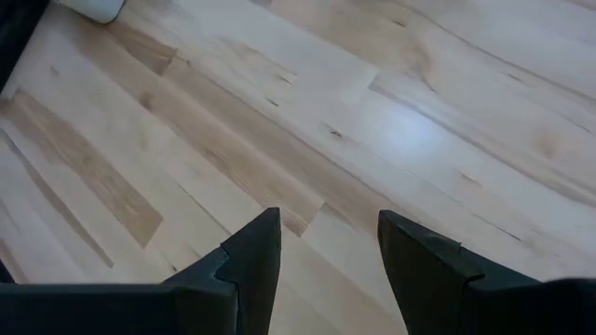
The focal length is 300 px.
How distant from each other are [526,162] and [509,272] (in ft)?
0.718

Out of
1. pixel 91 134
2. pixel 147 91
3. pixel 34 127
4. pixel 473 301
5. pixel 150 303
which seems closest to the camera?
pixel 150 303

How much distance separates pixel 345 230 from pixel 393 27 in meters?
0.195

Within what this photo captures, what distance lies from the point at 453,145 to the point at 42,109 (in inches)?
22.17

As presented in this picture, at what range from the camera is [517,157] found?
23.5 centimetres

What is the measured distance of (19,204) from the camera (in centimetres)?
44.5

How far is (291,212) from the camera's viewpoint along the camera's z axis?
29.6 cm

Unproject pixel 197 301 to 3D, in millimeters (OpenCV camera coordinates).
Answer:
(-14, 18, 41)

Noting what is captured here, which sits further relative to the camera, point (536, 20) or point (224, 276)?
point (536, 20)

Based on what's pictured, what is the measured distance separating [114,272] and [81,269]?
58 millimetres

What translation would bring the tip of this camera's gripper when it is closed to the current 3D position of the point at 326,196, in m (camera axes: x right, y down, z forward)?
(0.013, 0.007, 0.177)

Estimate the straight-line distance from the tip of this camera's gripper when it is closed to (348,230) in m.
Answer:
0.173

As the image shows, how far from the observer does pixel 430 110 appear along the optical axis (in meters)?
0.262

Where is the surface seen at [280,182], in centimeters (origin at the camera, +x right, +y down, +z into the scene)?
(-2.1, 1.3, 30.3)

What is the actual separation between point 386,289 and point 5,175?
58.1 centimetres

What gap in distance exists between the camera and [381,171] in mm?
271

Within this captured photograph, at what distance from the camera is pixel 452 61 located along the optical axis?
260mm

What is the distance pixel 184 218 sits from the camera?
33.9 centimetres

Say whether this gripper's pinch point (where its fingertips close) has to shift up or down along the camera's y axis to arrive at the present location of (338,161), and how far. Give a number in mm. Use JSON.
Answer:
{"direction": "up", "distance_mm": 26}

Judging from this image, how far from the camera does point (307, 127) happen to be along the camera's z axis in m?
0.300

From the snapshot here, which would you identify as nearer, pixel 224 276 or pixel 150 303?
pixel 150 303

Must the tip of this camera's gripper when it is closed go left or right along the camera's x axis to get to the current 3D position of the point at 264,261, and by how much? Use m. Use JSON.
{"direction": "left", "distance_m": 0.020}

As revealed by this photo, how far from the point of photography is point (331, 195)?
28.4cm

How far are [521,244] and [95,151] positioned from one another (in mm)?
486

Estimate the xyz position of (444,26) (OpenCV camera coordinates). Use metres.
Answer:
(0.126, -0.127, 0.265)

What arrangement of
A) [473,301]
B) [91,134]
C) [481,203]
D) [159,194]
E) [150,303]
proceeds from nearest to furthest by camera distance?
[150,303], [473,301], [481,203], [159,194], [91,134]

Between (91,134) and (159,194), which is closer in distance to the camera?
(159,194)
